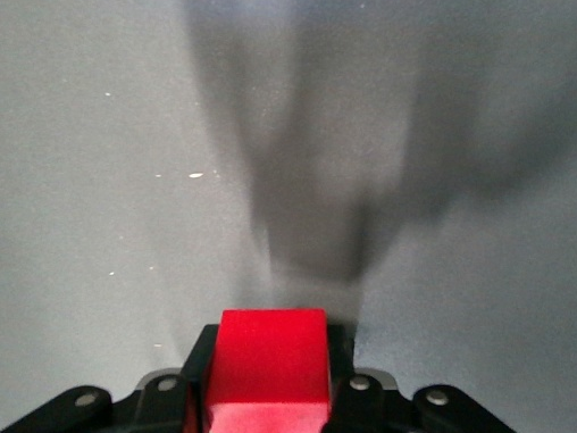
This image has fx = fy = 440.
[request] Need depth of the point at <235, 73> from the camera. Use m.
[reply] 0.132
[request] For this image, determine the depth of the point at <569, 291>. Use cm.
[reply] 16.1
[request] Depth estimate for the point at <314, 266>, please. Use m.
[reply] 0.175
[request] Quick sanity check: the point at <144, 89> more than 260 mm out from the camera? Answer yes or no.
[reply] no
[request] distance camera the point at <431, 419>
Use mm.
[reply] 103
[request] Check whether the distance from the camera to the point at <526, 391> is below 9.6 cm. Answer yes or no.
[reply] no
